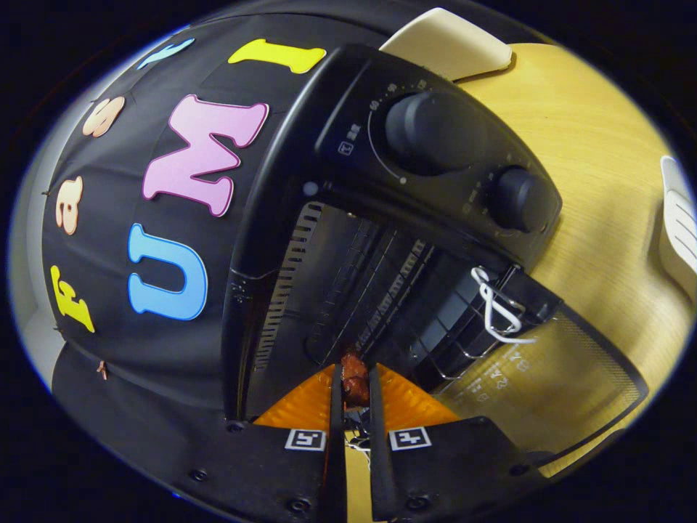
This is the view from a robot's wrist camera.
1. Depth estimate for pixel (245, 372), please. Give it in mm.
127
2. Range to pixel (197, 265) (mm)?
618
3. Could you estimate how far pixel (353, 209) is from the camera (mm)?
93
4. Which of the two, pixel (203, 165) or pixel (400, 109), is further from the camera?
pixel (203, 165)
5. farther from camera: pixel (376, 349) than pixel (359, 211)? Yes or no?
Yes.
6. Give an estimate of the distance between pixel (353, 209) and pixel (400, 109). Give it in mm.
50
